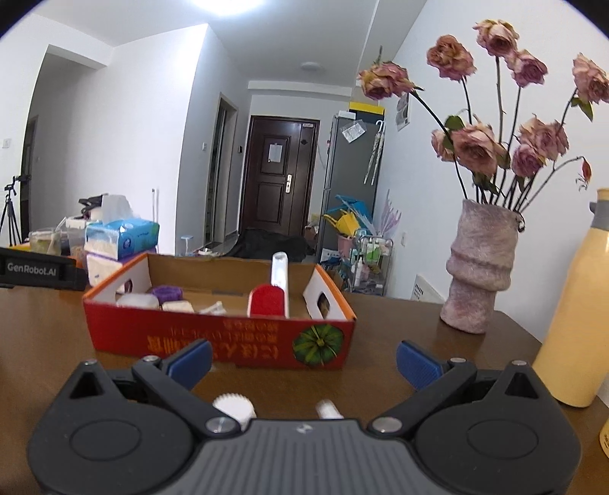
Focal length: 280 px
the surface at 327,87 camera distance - 3.80 meters
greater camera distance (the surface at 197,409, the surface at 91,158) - The surface at 91,158
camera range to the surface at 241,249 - 1.79 meters
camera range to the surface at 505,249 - 0.41 meters
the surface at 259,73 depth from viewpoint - 3.52 meters
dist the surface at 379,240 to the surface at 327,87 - 3.30 meters
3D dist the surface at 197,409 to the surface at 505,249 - 0.52 meters
